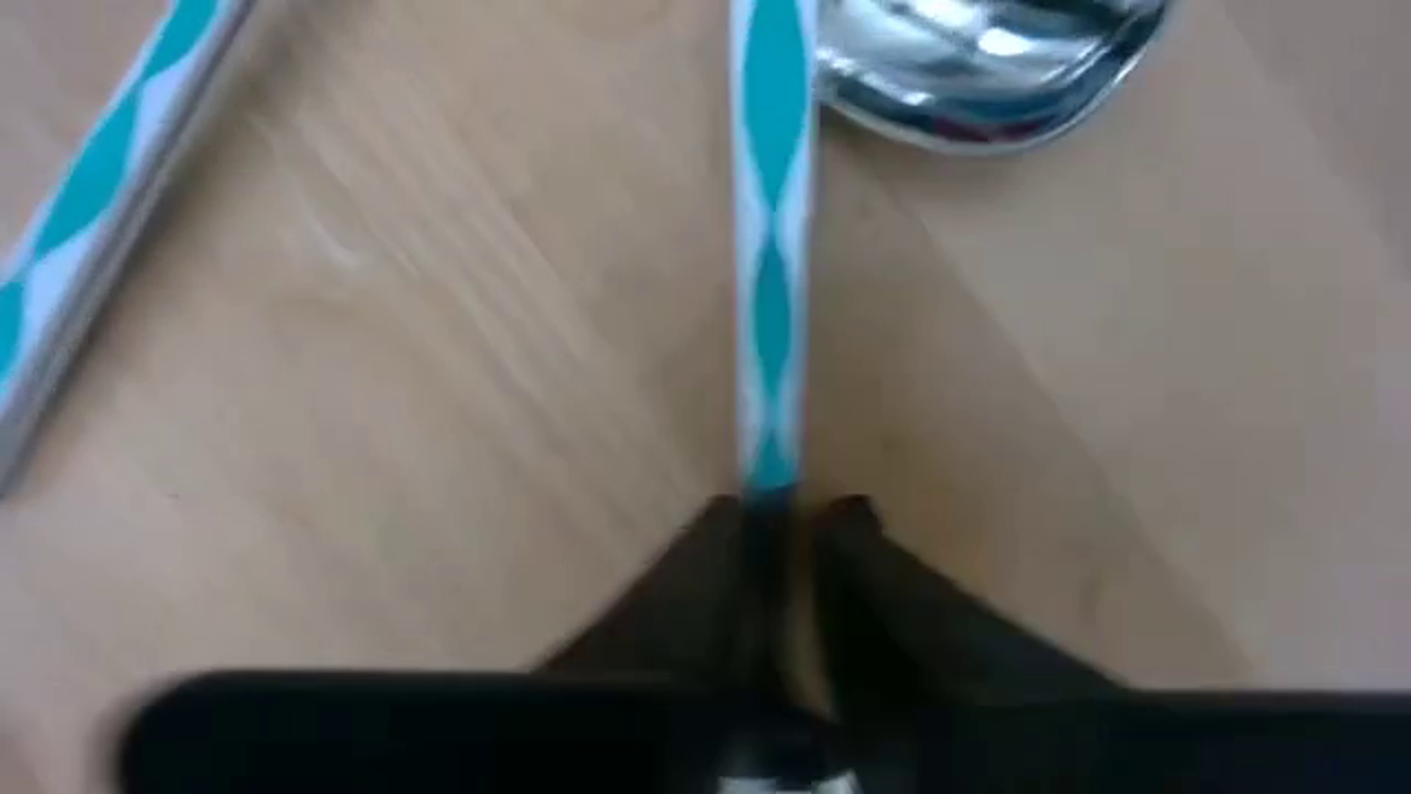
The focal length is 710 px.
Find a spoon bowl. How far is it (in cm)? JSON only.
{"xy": [984, 65], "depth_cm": 8.1}
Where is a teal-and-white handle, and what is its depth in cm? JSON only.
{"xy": [768, 468], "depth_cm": 9.3}
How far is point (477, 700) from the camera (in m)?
0.034
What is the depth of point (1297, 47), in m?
0.081
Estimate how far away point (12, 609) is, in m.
0.119
